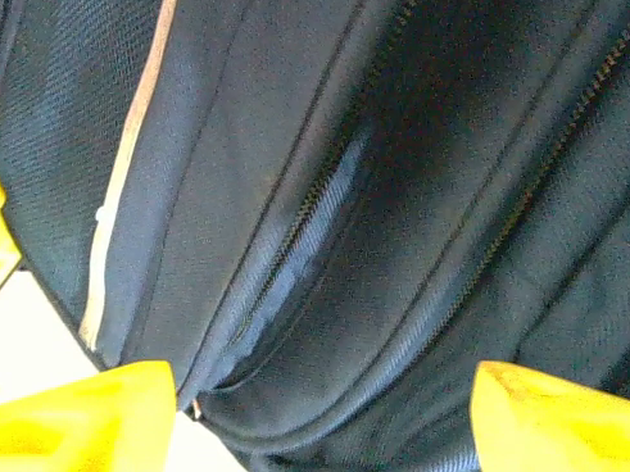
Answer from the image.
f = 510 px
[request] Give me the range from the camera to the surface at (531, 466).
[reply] Maybe 7.1 centimetres.
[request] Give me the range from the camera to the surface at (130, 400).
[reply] Maybe 7.7 centimetres.
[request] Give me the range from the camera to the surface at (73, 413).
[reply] Maybe 7.3 centimetres.
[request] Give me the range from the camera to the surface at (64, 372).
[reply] Maybe 43.4 centimetres.
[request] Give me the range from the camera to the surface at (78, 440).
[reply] Maybe 6.6 centimetres.
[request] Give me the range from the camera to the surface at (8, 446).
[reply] Maybe 7.2 centimetres.
